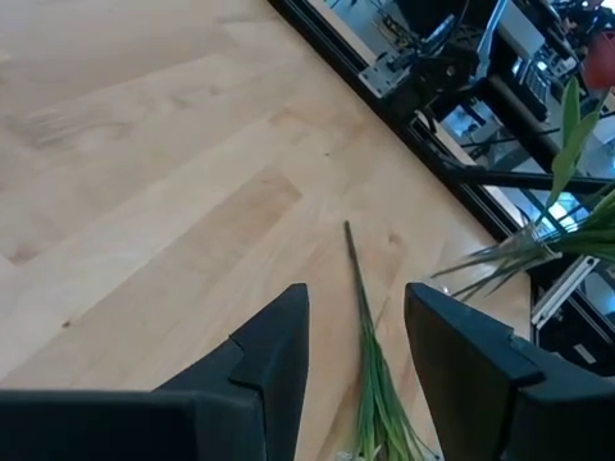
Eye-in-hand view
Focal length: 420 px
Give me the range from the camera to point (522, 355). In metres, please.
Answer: 0.065 m
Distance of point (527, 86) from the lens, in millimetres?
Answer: 1060 mm
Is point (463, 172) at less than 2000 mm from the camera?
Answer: yes
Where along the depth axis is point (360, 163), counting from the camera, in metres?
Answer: 0.557 m
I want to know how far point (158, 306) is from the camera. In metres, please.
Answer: 0.294 m
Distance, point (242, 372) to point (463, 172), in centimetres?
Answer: 67.2 cm
